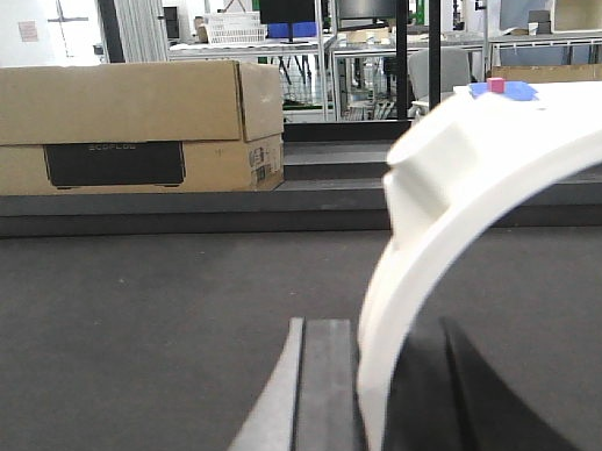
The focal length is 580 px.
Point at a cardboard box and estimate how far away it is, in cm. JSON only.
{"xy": [153, 127], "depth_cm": 95.3}
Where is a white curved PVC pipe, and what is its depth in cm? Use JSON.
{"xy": [484, 154], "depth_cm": 8.5}
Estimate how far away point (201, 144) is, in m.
0.964
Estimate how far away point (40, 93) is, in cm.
94.6
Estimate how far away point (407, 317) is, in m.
0.083
